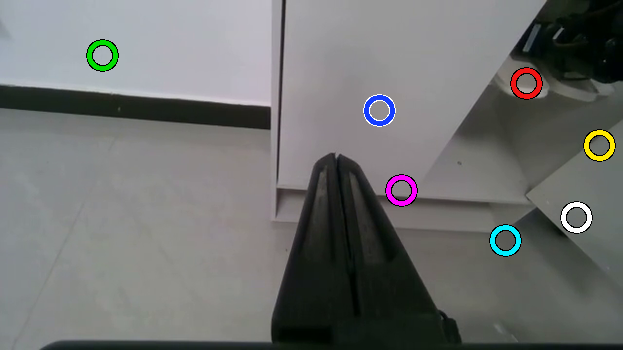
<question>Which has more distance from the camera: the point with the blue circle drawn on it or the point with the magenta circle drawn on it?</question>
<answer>the point with the magenta circle drawn on it</answer>
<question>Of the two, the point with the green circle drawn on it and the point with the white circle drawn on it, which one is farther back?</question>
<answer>the point with the green circle drawn on it</answer>
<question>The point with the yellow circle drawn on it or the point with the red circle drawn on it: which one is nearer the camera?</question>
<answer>the point with the red circle drawn on it</answer>
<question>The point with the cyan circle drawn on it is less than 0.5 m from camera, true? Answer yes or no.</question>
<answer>no</answer>
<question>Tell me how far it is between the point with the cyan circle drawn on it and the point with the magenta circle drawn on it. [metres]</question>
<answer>0.335 m</answer>
